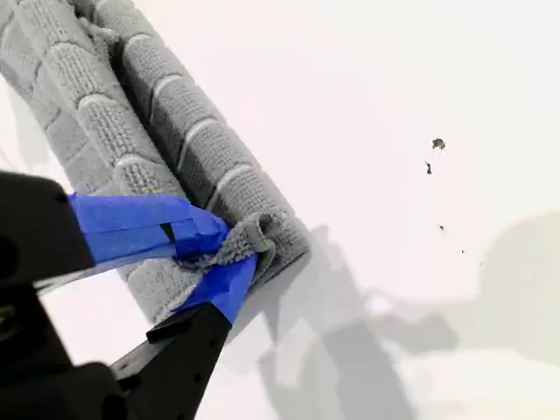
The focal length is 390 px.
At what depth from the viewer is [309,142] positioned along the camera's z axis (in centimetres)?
15.9

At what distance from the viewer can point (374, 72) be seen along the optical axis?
0.462 ft

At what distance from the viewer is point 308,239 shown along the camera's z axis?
16.8cm

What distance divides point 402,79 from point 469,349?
3.94 inches

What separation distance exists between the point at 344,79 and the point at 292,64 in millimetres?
22

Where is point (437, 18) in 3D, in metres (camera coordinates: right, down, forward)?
(0.050, -0.062, 0.128)

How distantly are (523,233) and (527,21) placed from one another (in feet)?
0.212

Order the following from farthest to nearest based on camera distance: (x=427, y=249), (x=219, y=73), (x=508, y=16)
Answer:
(x=219, y=73) > (x=427, y=249) > (x=508, y=16)

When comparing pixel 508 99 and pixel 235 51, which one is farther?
pixel 235 51

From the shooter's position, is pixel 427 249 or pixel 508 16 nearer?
pixel 508 16

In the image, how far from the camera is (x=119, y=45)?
17.4 centimetres

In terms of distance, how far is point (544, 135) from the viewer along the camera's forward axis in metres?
0.120

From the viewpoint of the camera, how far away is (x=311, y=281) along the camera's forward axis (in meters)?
0.172

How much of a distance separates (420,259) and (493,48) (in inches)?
2.90

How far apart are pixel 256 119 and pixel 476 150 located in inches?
3.36

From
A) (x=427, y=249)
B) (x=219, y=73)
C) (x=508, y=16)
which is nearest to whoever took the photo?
(x=508, y=16)

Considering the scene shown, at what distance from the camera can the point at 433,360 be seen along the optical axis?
152 mm

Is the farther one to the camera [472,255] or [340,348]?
[340,348]

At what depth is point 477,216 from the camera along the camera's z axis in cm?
13.4

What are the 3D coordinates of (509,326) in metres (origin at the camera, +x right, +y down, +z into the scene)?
(0.078, 0.040, 0.137)

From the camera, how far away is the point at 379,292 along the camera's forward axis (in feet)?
0.516

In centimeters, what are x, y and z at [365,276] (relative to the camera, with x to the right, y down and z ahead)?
(3.3, 2.7, 15.9)
